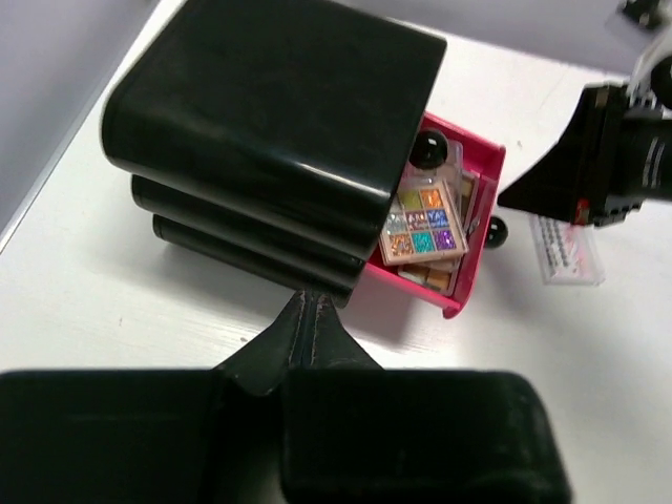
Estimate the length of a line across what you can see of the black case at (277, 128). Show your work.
Real size ~ 18.8 cm
Endpoints: (127, 74), (400, 174)
Size in pixels = sqrt((400 - 127)**2 + (174 - 74)**2) = 291 px
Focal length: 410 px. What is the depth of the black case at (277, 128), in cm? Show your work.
Distance from the camera = focal length * real size / size in pixels = 410 * 18.8 / 291 = 26.5 cm
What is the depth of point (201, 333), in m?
0.385
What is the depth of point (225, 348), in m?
0.382
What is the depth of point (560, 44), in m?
0.594
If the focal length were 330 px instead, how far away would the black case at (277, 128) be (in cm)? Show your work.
Distance from the camera = focal length * real size / size in pixels = 330 * 18.8 / 291 = 21.3 cm
